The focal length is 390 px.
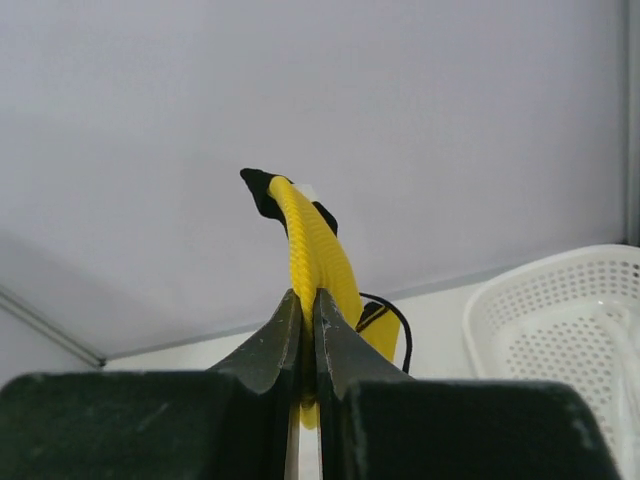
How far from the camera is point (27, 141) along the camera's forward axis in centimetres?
59.1

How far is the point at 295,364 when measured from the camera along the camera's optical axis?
0.266 feet

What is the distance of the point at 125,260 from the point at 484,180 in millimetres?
654

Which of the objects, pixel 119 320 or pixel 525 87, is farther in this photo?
pixel 119 320

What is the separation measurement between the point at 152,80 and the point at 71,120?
154 millimetres

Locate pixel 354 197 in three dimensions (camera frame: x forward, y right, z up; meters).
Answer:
(0.598, 0.053, 0.070)

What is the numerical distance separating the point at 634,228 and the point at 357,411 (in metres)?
0.689

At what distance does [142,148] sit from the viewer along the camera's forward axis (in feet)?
1.900

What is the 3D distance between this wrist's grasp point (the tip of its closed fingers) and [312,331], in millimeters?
47

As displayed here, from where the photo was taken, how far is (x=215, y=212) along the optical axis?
64.9 cm

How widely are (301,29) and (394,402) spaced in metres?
0.491

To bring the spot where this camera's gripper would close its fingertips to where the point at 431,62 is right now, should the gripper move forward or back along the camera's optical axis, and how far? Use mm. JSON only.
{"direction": "forward", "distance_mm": 308}

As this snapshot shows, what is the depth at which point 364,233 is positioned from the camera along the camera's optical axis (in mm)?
644

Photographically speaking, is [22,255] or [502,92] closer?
[502,92]

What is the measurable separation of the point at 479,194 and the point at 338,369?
552 mm

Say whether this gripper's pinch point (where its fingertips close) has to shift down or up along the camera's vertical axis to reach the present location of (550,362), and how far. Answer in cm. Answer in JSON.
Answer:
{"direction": "down", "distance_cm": 13.2}

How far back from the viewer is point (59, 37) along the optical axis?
1.582 ft

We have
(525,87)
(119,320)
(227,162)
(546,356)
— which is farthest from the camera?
(119,320)

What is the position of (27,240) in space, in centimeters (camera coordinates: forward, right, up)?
(74.9, -56.5, 0.6)

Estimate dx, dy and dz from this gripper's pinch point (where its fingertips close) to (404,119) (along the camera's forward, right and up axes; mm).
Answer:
(358, 113, 181)

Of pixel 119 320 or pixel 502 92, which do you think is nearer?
pixel 502 92

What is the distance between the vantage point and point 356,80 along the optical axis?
0.480 m

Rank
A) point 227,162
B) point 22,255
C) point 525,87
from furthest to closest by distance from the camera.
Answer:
point 22,255, point 227,162, point 525,87

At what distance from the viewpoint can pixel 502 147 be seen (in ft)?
1.697

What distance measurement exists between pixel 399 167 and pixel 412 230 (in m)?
0.119

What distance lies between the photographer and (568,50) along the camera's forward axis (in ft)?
1.419

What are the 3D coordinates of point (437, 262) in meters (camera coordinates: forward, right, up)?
(0.670, 0.201, -0.033)
